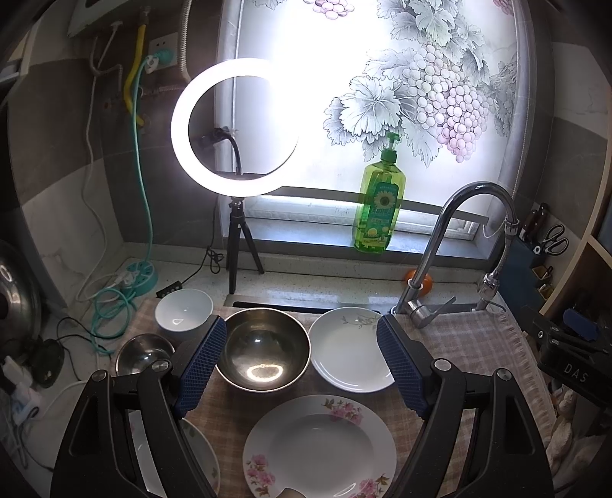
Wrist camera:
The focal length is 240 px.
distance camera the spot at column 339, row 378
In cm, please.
34.2cm
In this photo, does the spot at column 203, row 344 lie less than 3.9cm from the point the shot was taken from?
no
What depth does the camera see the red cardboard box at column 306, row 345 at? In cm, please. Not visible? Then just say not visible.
not visible
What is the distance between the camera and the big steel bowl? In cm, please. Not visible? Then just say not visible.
34.4cm
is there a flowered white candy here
no
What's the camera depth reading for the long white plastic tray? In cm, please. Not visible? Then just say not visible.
not visible
